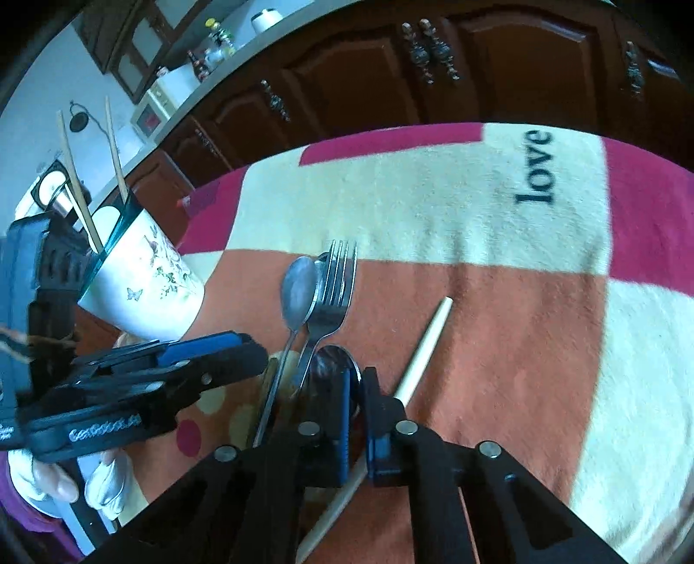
the spot at 242,349 camera depth (inches): 5.3
the spot at 229,321 camera depth (inches): 8.2
the spot at 251,414 camera depth (inches): 5.9
the spot at 385,231 camera depth (inches): 6.8
the spot at 263,165 camera depth (inches): 9.9
the spot at 138,214 camera depth (inches): 6.7
viewer distance to the spot at 316,439 (inches): 2.9
